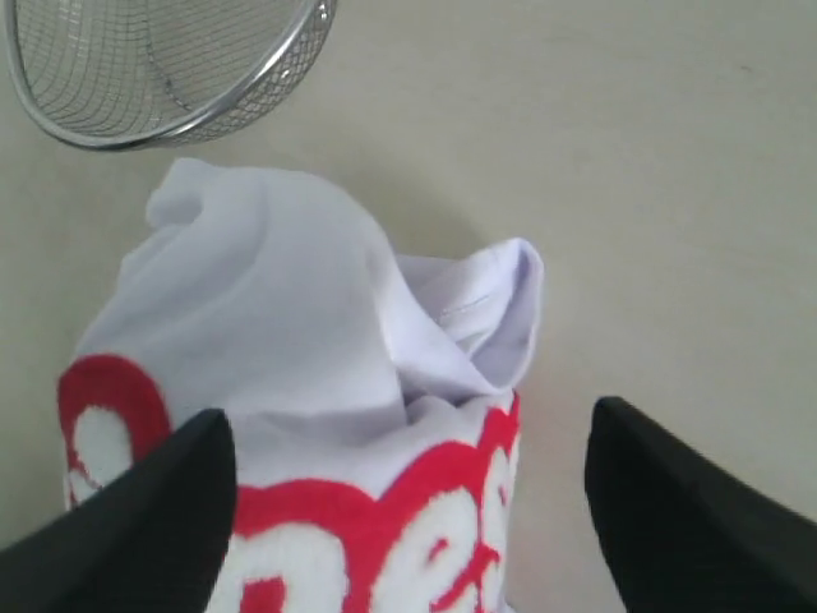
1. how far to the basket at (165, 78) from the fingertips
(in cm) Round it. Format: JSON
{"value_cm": 34}
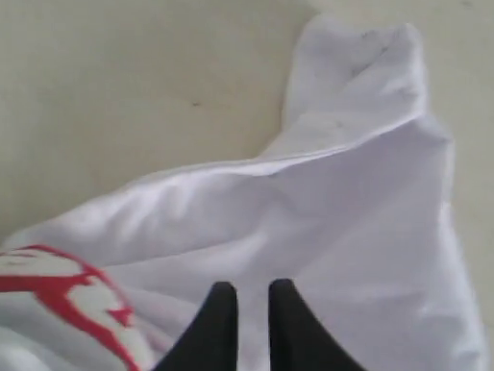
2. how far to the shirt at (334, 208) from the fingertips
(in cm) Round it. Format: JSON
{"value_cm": 18}
